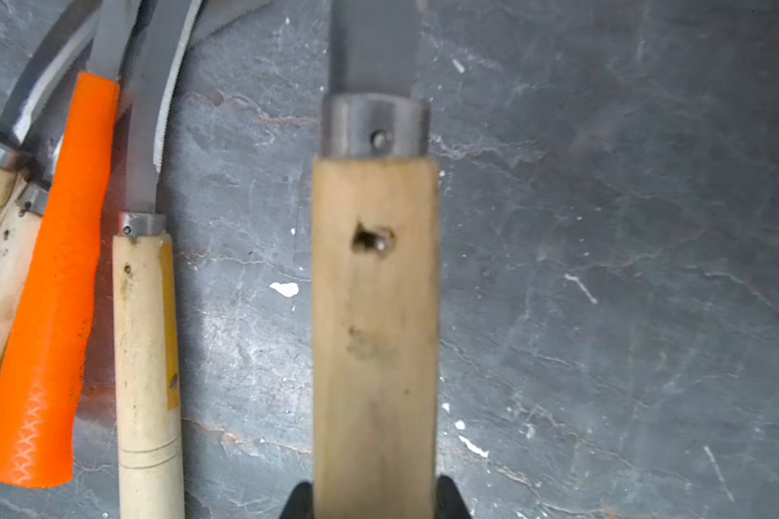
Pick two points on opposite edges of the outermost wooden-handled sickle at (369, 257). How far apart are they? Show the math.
Physical size ~ 1.9 cm
Edges: (312, 257), (438, 259)
Apparent size = sqrt((438 - 312)**2 + (259 - 257)**2) = 126 px
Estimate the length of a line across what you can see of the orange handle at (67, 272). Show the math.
Physical size ~ 14.4 cm
Edges: (23, 487), (107, 80)
Apparent size = sqrt((107 - 23)**2 + (487 - 80)**2) = 416 px
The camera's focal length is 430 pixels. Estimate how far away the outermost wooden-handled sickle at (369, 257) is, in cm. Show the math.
Distance = focal length * physical size / apparent size = 430 * 1.9 / 126 = 6.5 cm
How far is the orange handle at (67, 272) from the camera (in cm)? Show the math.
Distance = focal length * physical size / apparent size = 430 * 14.4 / 416 = 14.9 cm
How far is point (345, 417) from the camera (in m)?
0.07
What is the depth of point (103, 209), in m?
0.18
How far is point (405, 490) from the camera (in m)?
0.07
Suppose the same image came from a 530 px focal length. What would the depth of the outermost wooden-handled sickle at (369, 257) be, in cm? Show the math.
Distance = focal length * physical size / apparent size = 530 * 1.9 / 126 = 8.0 cm
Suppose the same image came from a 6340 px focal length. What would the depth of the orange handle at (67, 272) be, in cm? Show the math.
Distance = focal length * physical size / apparent size = 6340 * 14.4 / 416 = 219.5 cm
